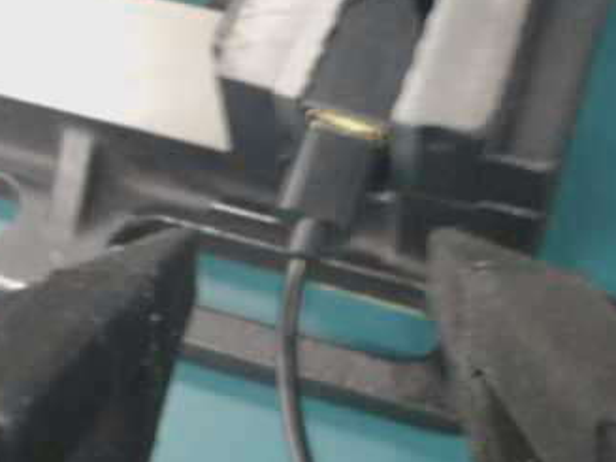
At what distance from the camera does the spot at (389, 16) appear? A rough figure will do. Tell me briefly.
10 inches from the camera.

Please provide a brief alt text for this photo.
Close-up of a robot gripper near a cable connector

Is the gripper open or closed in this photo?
Open

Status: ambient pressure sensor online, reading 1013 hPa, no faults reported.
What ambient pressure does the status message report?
1013 hPa

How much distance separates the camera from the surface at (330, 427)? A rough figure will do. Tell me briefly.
Somewhere near 10 inches.

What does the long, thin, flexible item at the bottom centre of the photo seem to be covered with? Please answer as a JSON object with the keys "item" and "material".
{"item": "cable", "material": "rubber or plastic"}

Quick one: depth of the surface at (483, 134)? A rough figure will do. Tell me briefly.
Depth: 9 inches.

